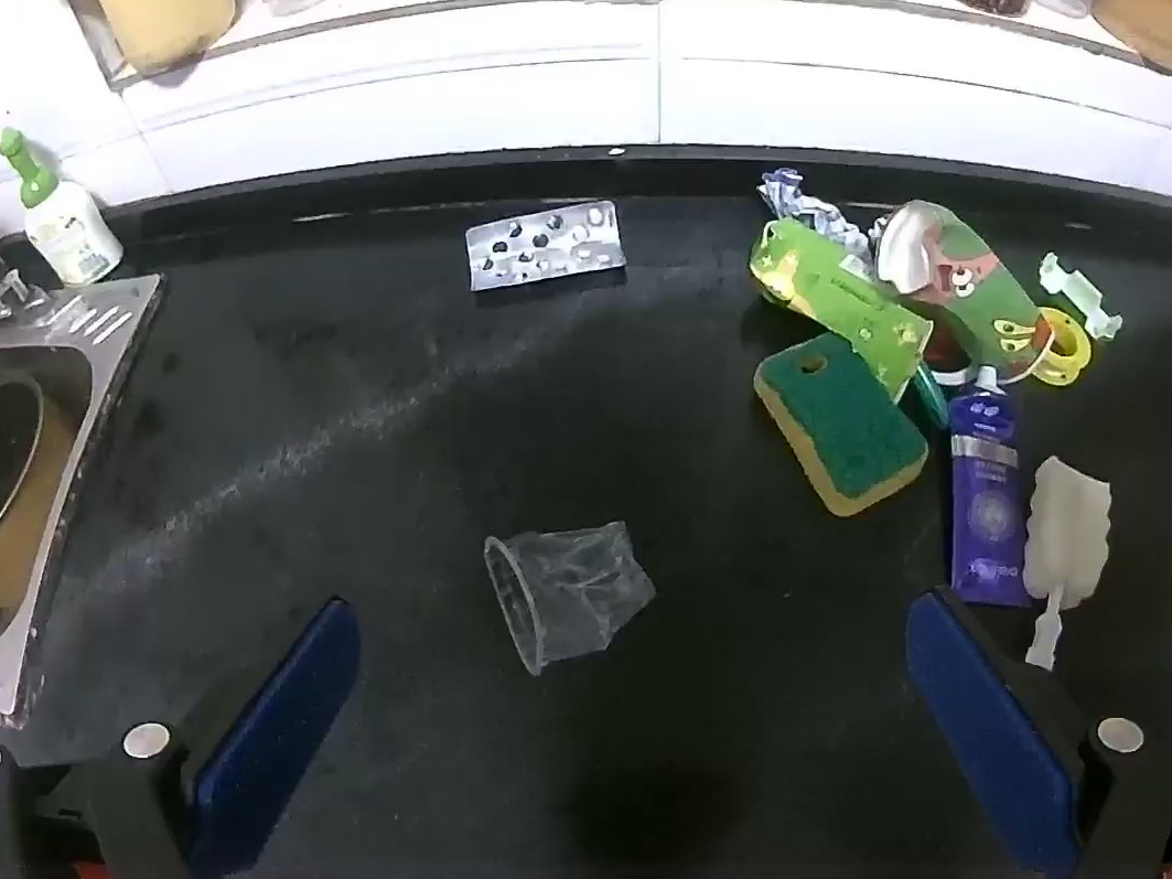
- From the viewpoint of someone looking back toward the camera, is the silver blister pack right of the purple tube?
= yes
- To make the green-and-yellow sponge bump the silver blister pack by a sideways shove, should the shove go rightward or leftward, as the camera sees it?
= leftward
